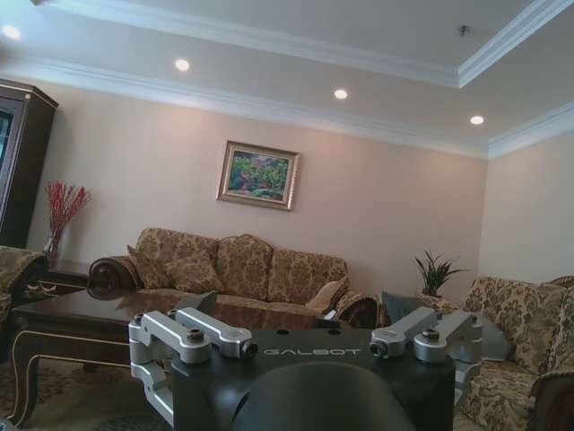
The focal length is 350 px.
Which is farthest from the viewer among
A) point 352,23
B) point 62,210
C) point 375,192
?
point 375,192

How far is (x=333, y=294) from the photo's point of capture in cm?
297.7

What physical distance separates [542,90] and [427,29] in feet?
3.986

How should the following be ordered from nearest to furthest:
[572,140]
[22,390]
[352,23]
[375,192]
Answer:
[22,390] → [352,23] → [572,140] → [375,192]

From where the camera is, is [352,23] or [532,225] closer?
[352,23]

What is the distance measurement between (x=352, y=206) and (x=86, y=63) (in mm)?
3191

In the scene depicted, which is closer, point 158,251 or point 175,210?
point 158,251

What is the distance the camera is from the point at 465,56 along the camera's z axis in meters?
2.812

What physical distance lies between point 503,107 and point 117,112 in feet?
12.794

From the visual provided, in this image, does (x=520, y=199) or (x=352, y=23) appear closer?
(x=352, y=23)

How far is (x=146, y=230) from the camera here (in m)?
3.397

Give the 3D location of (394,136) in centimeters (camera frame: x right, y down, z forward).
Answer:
(127.8, -94.3, 402.2)

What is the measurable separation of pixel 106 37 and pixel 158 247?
6.345 feet

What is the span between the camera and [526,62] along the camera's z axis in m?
2.583

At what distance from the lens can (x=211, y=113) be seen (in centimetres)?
383.9

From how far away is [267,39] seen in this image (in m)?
2.883

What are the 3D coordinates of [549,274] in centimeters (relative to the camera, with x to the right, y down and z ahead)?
(230.7, 48.7, 300.5)

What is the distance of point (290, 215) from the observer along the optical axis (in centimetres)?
382.0

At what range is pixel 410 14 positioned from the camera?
2.442 metres

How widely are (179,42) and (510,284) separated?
3.188 m

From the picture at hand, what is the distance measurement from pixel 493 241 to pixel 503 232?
172 mm

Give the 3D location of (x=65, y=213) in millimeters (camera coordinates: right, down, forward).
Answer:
(-2155, -48, 3457)

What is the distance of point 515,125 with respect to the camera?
3.622 meters
